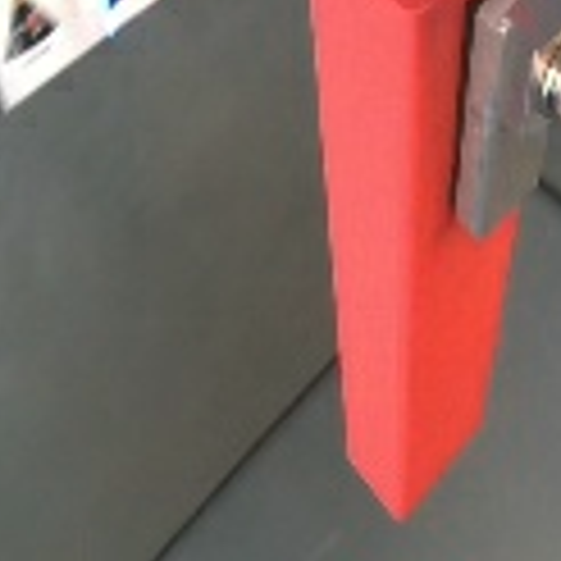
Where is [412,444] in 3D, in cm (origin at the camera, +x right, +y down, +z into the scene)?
(3.7, 3.4, 19.6)

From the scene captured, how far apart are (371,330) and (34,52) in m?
0.419

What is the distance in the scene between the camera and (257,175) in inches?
18.37

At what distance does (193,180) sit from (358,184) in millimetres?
313

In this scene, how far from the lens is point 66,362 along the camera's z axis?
0.421 metres

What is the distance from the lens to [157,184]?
440 mm

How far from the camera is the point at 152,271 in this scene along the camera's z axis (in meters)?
0.440

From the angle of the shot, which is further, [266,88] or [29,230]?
[266,88]

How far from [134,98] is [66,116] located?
3.9 centimetres

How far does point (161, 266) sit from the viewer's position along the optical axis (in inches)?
17.40

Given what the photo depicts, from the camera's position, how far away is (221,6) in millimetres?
454

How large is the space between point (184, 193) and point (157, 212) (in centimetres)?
1.9

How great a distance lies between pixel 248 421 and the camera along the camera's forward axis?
0.469m

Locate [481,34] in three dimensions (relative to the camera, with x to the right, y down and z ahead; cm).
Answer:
(3.2, -3.0, 11.1)

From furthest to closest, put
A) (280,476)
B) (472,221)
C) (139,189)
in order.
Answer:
(280,476) > (139,189) > (472,221)

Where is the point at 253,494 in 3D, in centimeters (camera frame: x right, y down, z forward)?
(-1.6, 10.2, 46.3)

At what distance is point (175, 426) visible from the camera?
0.449 m

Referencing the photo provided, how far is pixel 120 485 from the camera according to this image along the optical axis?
436 mm

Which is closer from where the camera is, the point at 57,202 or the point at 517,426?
the point at 57,202

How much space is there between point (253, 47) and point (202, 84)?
1.54 inches

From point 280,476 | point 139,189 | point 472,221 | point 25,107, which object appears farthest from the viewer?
point 280,476

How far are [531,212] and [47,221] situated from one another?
34.9 cm

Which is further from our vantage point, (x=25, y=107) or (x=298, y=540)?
(x=298, y=540)
